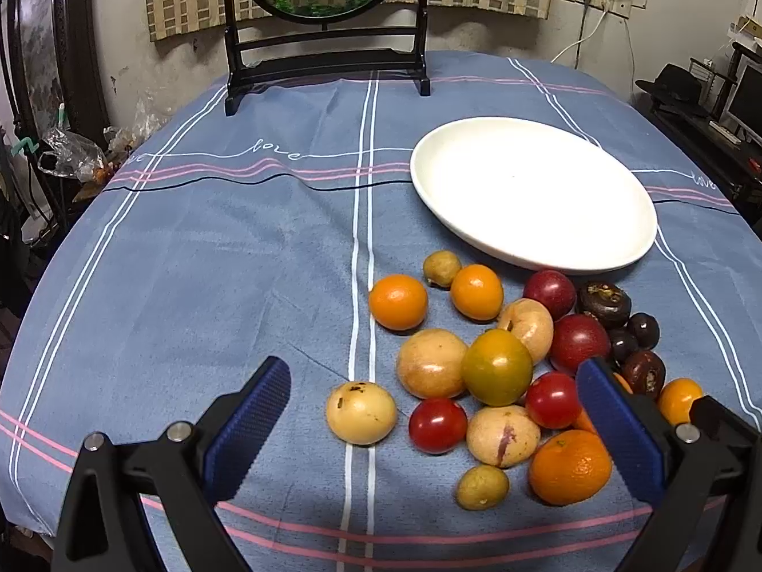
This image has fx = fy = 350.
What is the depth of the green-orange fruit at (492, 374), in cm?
18.5
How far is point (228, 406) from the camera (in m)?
0.076
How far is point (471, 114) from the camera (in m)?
0.489
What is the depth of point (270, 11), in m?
0.438
